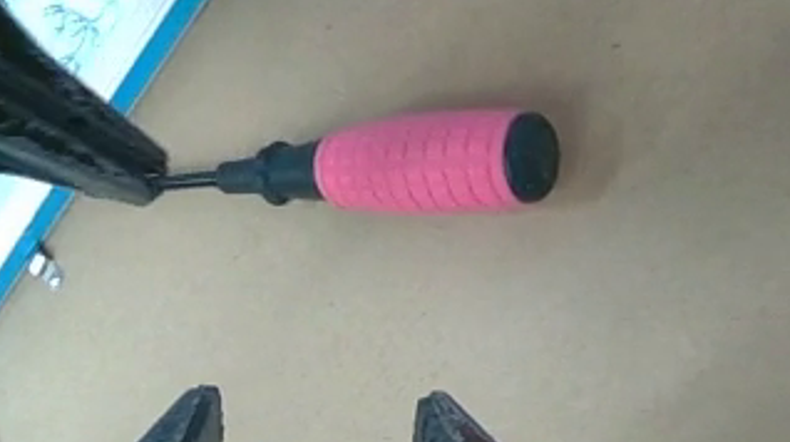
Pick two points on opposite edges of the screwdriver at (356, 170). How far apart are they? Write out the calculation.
Actual span ≈ 1.9 cm
Edge pixels: (355, 127), (358, 209)
Apparent span = √((358 - 355)² + (209 - 127)²) = 82 px
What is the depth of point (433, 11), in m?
0.228
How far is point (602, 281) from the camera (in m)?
0.203
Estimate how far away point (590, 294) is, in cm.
20.5
